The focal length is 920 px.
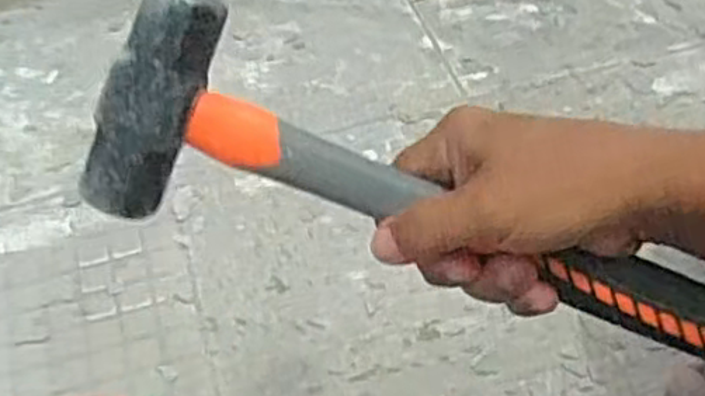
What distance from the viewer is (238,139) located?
413mm

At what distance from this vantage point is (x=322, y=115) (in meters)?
0.900

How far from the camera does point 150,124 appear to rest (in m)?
0.405

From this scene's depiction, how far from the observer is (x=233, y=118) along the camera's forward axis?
0.412 m

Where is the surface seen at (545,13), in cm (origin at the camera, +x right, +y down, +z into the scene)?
(21.4, -20.4, 100.7)

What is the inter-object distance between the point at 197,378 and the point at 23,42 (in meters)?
0.472

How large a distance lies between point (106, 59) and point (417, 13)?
34.2cm

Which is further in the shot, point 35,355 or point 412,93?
point 412,93

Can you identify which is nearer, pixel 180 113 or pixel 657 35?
pixel 180 113

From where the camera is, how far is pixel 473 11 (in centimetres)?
101.3

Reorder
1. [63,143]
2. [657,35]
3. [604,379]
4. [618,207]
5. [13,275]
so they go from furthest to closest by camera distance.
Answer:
[657,35] > [63,143] > [13,275] > [604,379] > [618,207]

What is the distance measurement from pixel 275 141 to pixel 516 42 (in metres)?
0.620

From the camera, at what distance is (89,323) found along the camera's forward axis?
29.64 inches

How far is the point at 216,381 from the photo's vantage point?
71.8 cm

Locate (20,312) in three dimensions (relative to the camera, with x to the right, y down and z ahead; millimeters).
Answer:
(-271, 93, 761)

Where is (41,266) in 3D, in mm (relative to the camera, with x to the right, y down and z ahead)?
(-266, 58, 794)

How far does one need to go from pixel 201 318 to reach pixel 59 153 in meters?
0.244

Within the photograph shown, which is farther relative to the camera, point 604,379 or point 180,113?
point 604,379

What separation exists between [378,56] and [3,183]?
39.1cm

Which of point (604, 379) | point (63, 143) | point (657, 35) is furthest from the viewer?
point (657, 35)

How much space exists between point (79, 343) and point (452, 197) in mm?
446

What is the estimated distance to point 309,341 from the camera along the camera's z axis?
0.740 meters

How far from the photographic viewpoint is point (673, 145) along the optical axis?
379 mm
